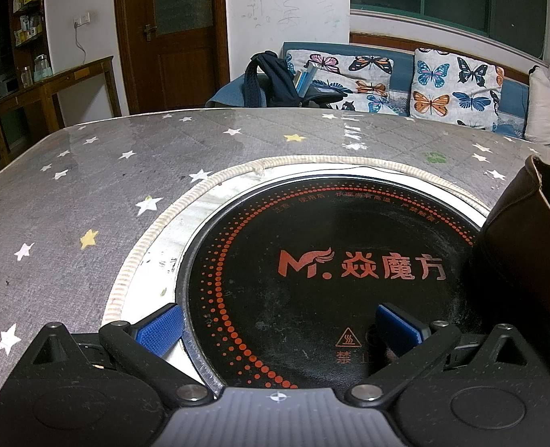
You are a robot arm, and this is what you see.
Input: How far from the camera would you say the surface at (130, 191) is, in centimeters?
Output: 25.8 centimeters
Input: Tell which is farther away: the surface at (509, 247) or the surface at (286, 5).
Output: The surface at (286, 5)
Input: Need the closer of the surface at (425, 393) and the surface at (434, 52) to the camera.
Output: The surface at (425, 393)
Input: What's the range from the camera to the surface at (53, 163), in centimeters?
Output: 34.1 centimeters
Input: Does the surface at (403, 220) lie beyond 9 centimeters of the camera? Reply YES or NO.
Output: YES
